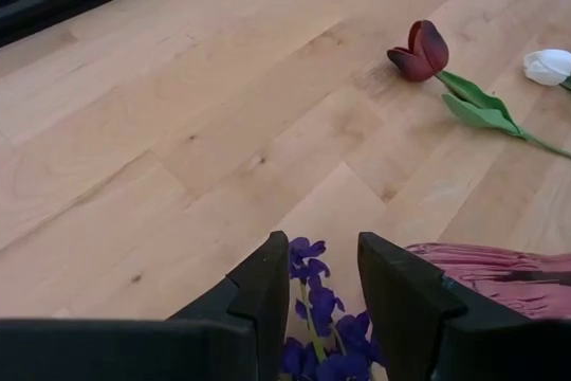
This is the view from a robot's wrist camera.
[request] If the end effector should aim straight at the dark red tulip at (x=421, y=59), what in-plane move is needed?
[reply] right 10.0 centimeters; up 6.4 centimeters
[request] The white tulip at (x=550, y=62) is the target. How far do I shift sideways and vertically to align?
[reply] right 24.5 centimeters; up 6.4 centimeters
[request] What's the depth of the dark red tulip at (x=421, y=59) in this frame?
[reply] about 29.0 centimeters
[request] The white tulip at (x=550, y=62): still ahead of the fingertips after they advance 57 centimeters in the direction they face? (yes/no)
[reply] no
